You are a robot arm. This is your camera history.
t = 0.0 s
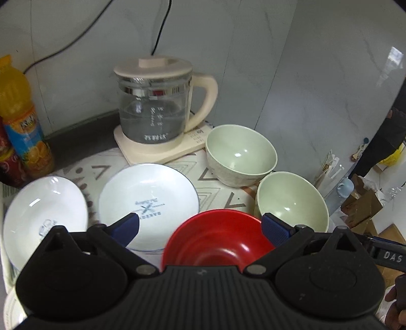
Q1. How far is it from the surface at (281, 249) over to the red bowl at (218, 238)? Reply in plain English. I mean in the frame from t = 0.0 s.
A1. Best guess: 20.4 cm.

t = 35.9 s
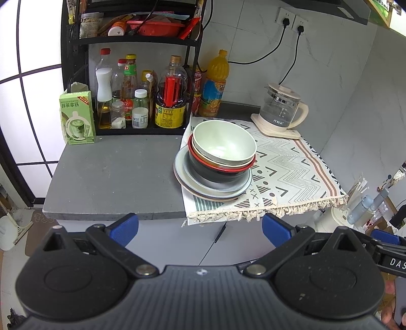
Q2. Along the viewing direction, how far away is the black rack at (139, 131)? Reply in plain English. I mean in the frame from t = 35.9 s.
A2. About 57.7 cm.

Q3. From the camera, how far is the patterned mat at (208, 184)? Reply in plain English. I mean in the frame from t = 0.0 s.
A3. Maybe 37.8 cm.

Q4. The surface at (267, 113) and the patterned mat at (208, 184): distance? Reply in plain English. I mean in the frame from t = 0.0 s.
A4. My estimate is 76.2 cm.

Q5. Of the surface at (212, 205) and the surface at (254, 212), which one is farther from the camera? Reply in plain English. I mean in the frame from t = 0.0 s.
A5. The surface at (212, 205) is farther.

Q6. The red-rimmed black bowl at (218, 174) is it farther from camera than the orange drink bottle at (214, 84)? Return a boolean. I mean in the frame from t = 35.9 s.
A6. False

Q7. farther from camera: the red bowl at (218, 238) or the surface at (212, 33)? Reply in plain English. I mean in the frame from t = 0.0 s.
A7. It's the surface at (212, 33).

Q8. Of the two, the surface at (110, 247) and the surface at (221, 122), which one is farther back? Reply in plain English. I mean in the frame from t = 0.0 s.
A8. Looks like the surface at (221, 122).

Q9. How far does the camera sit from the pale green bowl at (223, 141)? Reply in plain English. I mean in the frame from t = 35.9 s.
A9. About 48.4 cm from the camera.

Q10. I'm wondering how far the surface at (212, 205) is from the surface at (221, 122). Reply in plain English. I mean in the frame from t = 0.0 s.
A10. I get 54.3 cm.

